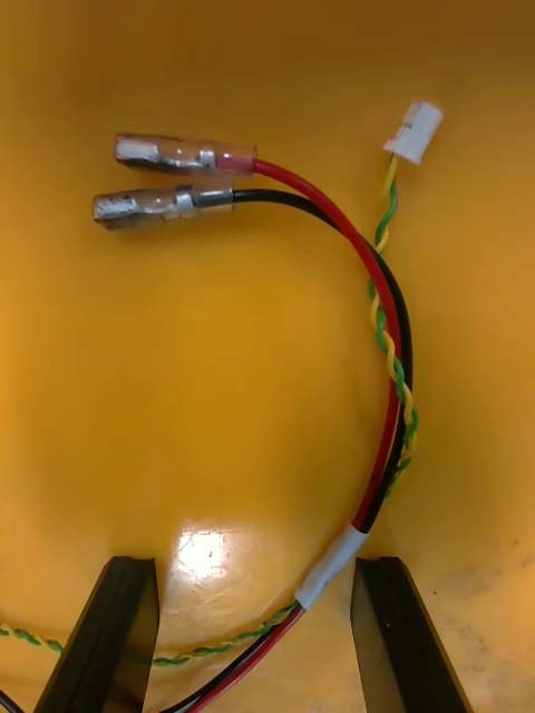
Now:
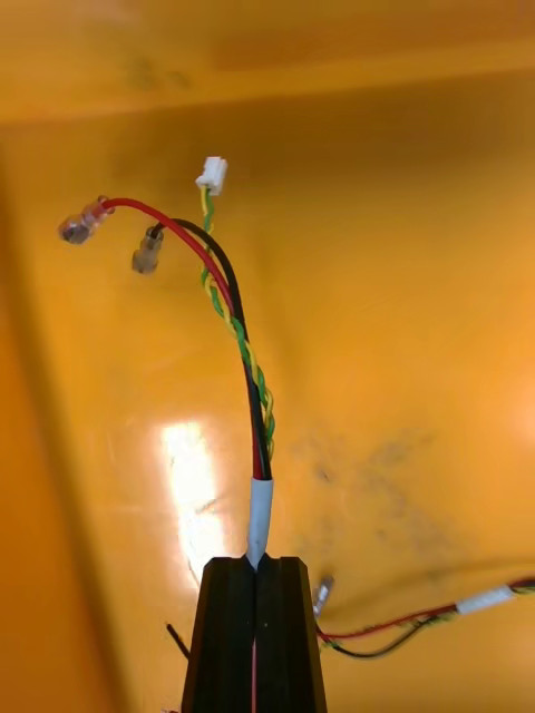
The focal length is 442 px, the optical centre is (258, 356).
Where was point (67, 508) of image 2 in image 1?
out of view
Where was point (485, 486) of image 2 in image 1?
out of view
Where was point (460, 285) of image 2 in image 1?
out of view
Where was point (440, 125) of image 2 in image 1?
out of view
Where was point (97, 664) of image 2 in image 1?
out of view
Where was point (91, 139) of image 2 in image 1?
out of view
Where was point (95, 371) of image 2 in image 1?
out of view
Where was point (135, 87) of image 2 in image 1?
out of view
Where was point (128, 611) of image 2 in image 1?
out of view
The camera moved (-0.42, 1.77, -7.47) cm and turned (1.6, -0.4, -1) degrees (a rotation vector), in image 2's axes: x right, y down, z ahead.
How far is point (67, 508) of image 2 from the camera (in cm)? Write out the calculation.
Same point in image 1: out of view, so can't triangulate
Depth by eye ≈ 18.3 cm
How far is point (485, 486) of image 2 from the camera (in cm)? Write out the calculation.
Same point in image 1: out of view, so can't triangulate
Depth by eye ≈ 17.9 cm
